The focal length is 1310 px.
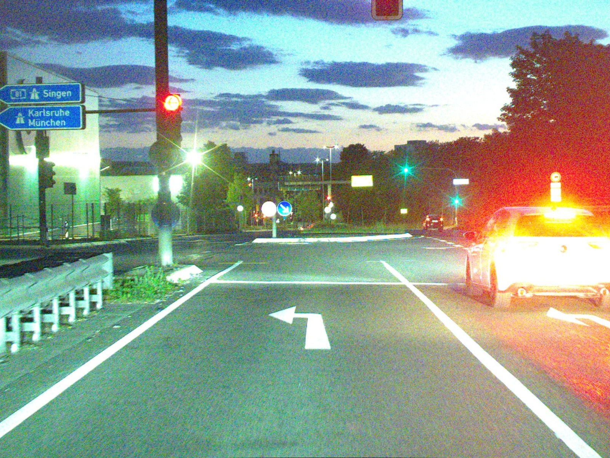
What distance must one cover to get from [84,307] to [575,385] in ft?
23.1

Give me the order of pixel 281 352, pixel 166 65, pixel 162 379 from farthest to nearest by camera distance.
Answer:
pixel 166 65 > pixel 281 352 > pixel 162 379

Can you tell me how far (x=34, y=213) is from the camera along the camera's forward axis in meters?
74.1

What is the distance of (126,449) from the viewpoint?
7.98 metres

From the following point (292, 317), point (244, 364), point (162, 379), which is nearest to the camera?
point (162, 379)

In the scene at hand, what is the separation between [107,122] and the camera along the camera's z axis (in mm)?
54748

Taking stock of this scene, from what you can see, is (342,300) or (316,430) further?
(342,300)

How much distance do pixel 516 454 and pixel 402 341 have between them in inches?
250

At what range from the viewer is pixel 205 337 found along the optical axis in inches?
569

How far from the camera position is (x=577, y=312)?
17884 mm

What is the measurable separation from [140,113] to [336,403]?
45669mm

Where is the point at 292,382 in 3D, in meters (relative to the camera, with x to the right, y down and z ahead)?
(-0.11, 1.27, 10.91)

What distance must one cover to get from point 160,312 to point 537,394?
821 cm

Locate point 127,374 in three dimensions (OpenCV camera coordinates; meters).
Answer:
(-1.55, 1.26, 11.39)

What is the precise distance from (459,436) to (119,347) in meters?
5.74

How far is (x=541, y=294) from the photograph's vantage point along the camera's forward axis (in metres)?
17.7

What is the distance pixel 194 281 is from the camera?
23355mm

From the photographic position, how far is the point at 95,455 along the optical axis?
25.6 ft

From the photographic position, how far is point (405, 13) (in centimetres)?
2675

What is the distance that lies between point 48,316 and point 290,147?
1504 inches

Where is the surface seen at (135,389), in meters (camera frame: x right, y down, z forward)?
(-1.36, 1.27, 10.46)

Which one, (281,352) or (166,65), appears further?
(166,65)

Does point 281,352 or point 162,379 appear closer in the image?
point 162,379
